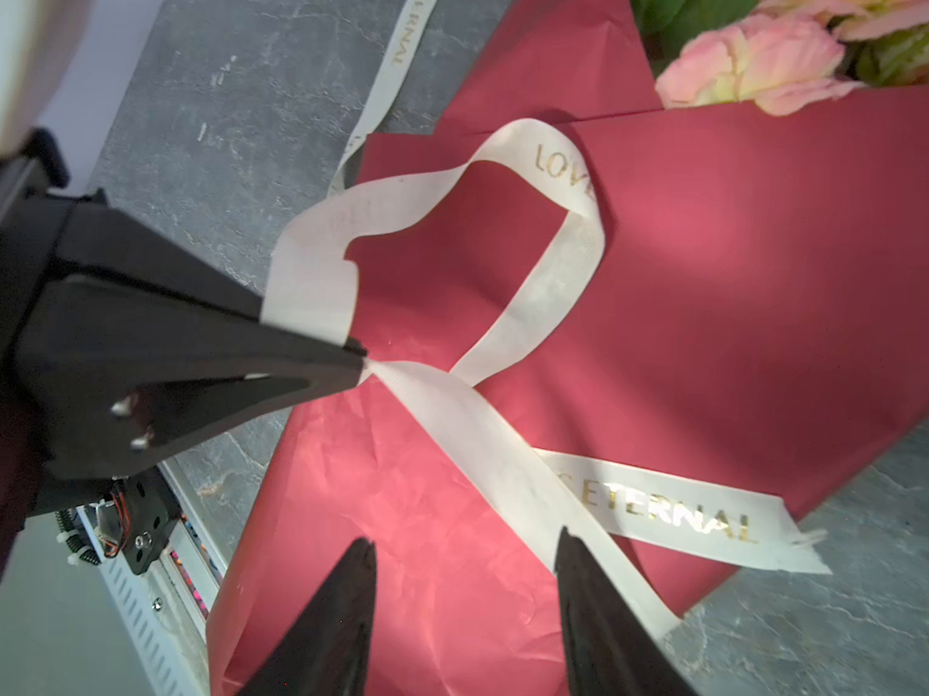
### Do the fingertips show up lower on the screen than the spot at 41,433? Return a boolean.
True

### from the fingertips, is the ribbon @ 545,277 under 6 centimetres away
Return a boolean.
False

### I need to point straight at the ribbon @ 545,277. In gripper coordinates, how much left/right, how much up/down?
3.8 centimetres to the right / 2.3 centimetres up

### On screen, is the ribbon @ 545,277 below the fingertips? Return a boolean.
False

